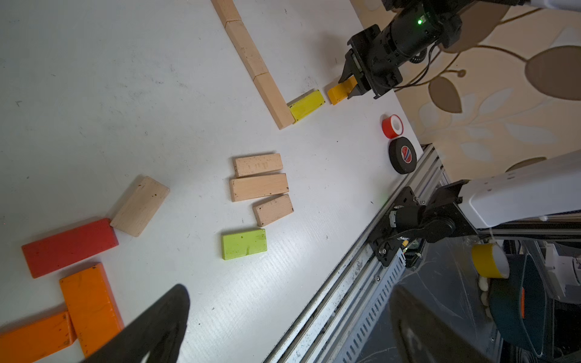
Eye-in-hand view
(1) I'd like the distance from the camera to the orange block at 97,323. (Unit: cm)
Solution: 19.2 centimetres.
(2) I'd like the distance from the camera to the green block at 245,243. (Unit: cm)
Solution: 27.3 centimetres.
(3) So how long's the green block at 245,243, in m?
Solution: My estimate is 0.058 metres.
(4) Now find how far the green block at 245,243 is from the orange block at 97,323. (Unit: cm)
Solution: ~15.4 centimetres
